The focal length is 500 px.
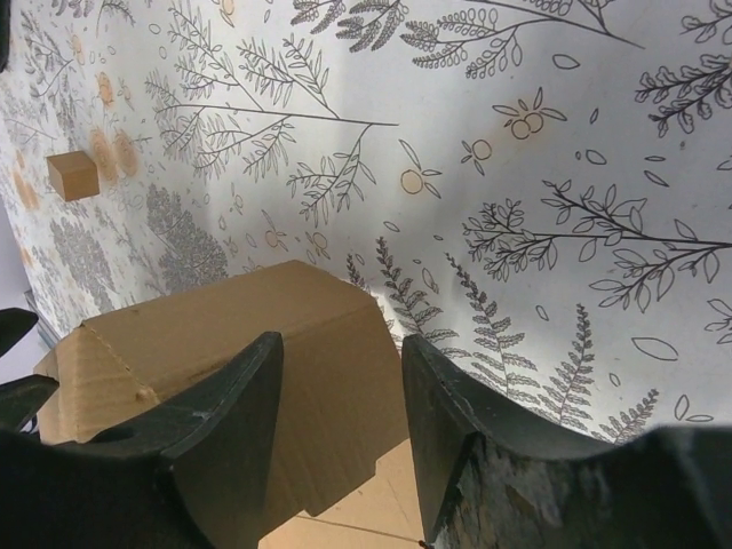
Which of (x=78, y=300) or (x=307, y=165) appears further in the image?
(x=78, y=300)

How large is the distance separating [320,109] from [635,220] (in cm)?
10.9

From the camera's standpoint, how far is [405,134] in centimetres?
15.7

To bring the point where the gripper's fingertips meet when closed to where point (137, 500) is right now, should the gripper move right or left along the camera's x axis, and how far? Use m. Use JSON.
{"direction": "left", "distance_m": 0.017}

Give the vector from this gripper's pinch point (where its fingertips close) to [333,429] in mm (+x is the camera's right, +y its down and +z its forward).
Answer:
(-3, 29, 6)

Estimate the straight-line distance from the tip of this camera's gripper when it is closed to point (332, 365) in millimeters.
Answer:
17

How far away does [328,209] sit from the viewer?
193 mm

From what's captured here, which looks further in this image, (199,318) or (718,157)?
(199,318)

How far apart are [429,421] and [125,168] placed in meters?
0.289

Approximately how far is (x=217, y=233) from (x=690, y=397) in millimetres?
214

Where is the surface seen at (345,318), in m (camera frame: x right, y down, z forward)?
(-0.007, 0.015, 0.170)

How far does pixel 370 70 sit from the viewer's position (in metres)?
0.157

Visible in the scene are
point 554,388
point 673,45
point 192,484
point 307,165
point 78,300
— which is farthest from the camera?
point 78,300

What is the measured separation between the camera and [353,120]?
16.9 centimetres

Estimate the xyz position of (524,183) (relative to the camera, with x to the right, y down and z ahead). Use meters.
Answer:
(0.043, -0.025, 0.136)

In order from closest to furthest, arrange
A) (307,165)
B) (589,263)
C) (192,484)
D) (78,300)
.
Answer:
1. (192,484)
2. (589,263)
3. (307,165)
4. (78,300)

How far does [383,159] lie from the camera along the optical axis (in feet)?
0.544

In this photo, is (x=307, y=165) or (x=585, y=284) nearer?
(x=585, y=284)

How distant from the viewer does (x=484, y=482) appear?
62 mm

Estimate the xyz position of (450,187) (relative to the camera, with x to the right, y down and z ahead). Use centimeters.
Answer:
(2.5, -2.7, 15.3)

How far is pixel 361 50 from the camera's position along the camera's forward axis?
0.516ft

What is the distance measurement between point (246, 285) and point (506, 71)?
0.119 m

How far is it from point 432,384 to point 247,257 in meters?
0.167

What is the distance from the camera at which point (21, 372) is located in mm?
779

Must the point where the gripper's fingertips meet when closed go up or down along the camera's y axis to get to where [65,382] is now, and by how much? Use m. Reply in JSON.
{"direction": "down", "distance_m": 0.021}

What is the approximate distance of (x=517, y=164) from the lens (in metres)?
0.135
